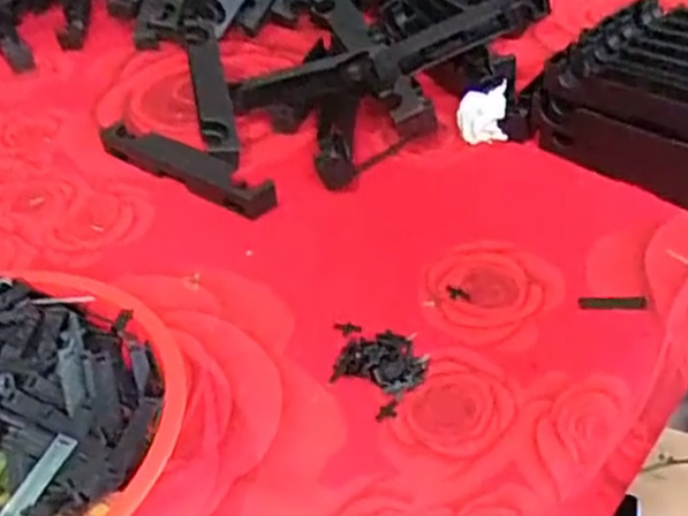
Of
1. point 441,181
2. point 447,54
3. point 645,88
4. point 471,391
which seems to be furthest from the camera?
point 447,54

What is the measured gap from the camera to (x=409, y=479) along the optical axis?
0.472 meters

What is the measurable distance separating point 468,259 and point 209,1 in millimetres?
500

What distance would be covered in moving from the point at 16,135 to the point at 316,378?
0.476m

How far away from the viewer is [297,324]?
583mm

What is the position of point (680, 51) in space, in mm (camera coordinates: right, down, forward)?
(280, -172, 672)

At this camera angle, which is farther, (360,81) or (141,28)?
(141,28)

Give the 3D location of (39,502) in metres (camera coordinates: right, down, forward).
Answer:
(-0.141, 0.113, 0.387)

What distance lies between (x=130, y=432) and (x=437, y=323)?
9.36 inches

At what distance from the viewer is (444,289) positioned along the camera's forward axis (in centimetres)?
59.7

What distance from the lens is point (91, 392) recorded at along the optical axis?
1.380 ft

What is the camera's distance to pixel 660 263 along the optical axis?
59.6 centimetres

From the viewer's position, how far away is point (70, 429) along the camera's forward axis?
408 millimetres

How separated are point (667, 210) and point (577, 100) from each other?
0.117m

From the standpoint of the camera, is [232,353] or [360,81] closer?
[232,353]

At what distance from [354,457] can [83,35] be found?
714 millimetres

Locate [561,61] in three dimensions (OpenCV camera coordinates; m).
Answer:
(0.182, -0.164, 0.680)

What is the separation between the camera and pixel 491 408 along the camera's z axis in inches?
20.09

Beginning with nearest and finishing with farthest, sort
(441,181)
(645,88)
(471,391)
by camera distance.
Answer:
(471,391)
(645,88)
(441,181)

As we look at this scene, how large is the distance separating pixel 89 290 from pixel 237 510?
0.161m

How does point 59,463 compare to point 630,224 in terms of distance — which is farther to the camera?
point 630,224

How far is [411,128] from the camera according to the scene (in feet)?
2.462

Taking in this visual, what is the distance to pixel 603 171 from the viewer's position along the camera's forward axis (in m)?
0.701
